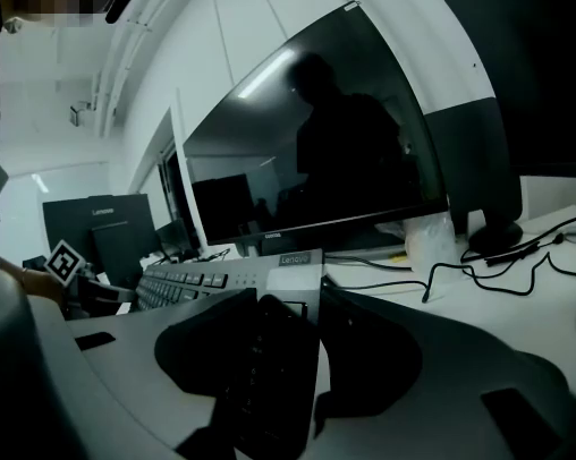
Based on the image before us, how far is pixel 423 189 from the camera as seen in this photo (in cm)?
18.9

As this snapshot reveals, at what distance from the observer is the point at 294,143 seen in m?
0.272

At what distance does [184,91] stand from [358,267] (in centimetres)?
130.0

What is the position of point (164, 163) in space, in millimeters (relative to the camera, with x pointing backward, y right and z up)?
(-1466, -1288, 658)

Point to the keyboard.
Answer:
(200,281)

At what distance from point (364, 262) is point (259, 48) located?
0.844m

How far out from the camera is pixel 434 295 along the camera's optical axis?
188mm

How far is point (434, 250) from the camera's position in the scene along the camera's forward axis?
20.6 centimetres

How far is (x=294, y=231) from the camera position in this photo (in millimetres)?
330

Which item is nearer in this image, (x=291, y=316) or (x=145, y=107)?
(x=291, y=316)

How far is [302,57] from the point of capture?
8.10 inches

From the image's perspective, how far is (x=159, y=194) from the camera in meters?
1.621

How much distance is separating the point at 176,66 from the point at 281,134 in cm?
133.9

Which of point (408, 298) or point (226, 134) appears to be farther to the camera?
point (226, 134)

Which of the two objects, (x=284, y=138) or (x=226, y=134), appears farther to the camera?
(x=226, y=134)

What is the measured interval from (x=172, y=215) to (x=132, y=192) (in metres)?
1.490

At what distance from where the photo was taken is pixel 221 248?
839mm

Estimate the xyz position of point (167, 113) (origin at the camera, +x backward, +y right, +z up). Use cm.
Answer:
(-91.3, -88.7, 81.7)
